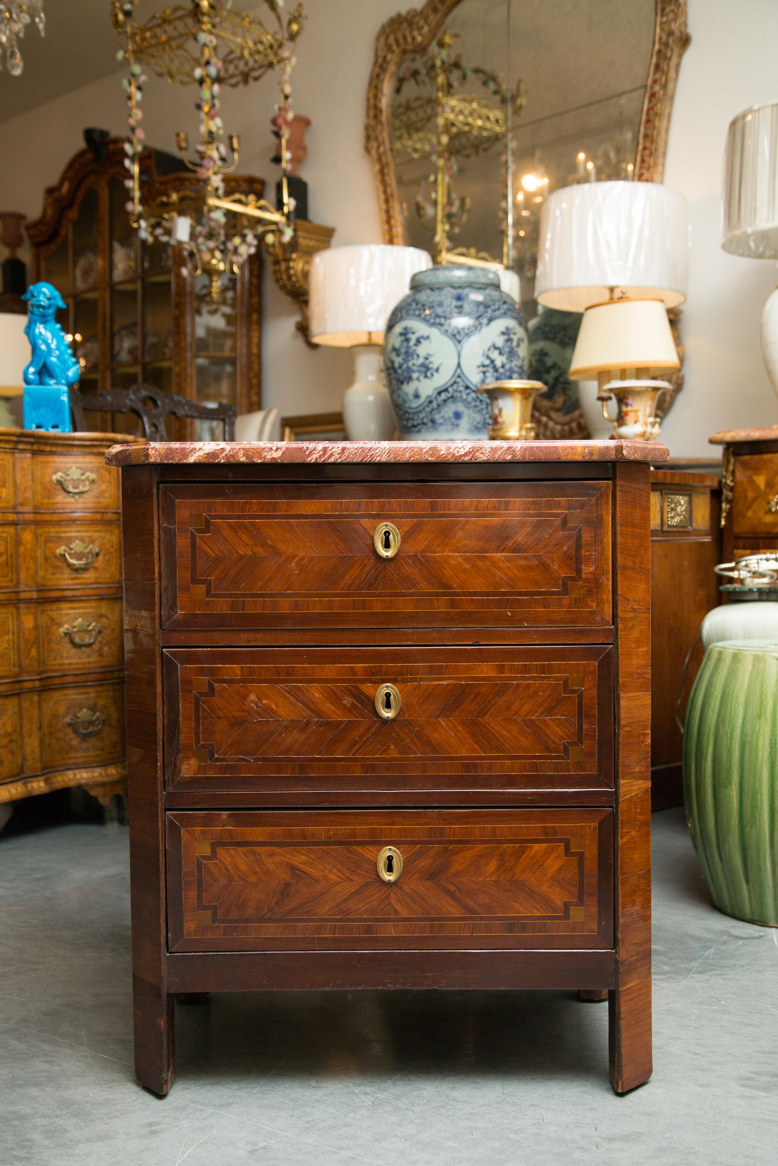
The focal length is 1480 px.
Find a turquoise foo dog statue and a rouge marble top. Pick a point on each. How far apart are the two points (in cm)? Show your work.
Turquoise foo dog statue: pixel (48, 363), depth ≈ 354.3 cm
Rouge marble top: pixel (389, 450), depth ≈ 209.0 cm
Gap across the image ≈ 88.5 cm
Depth gap = 354.3 - 209.0 = 145.3 cm
Total distance = √(gap across the image² + depth gap²) = √(88.5² + 145.3²) = 170.1 cm
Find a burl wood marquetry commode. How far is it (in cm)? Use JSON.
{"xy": [391, 722], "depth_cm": 213.6}
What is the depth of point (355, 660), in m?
2.134
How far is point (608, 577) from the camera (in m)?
2.122
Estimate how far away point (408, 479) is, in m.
2.124
